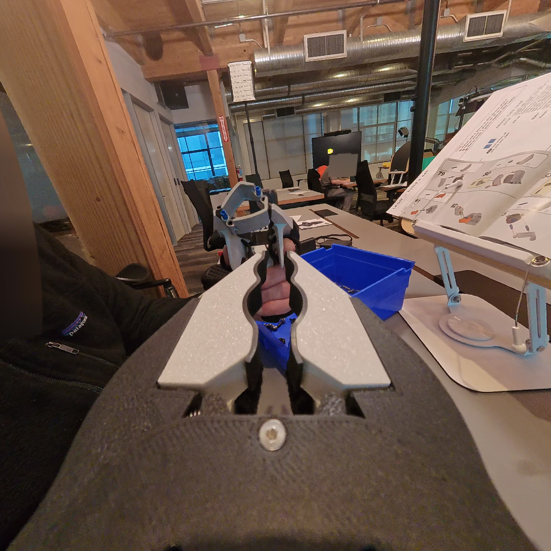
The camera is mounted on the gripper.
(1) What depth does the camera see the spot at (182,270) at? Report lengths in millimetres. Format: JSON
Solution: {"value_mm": 3081}
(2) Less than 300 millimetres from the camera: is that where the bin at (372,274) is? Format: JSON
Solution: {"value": false}
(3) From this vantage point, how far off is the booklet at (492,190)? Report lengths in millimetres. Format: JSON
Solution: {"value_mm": 313}
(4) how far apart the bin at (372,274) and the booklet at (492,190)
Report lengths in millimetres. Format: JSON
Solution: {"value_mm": 235}
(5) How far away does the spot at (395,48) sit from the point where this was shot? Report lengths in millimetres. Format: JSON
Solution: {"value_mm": 3843}
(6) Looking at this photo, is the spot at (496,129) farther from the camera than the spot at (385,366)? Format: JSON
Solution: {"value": true}
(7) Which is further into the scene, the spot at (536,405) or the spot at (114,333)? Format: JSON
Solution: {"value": "spot at (114,333)"}
